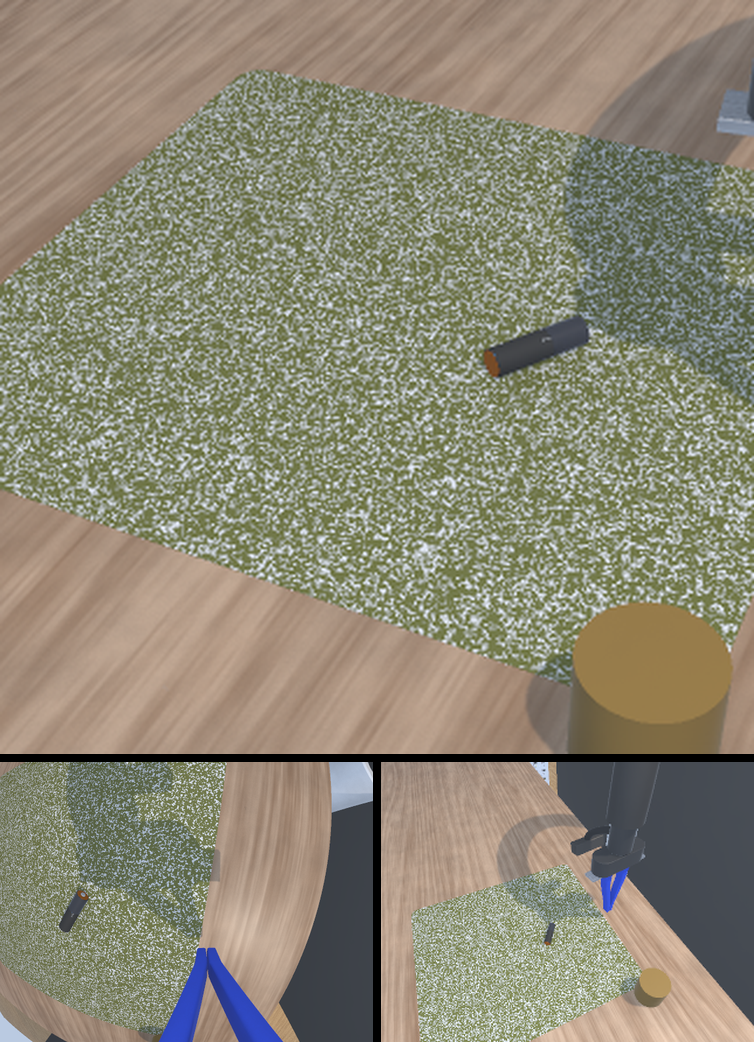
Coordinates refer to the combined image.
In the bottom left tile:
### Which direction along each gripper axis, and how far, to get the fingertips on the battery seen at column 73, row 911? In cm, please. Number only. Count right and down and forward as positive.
(-12.6, -3.0, 1.5)

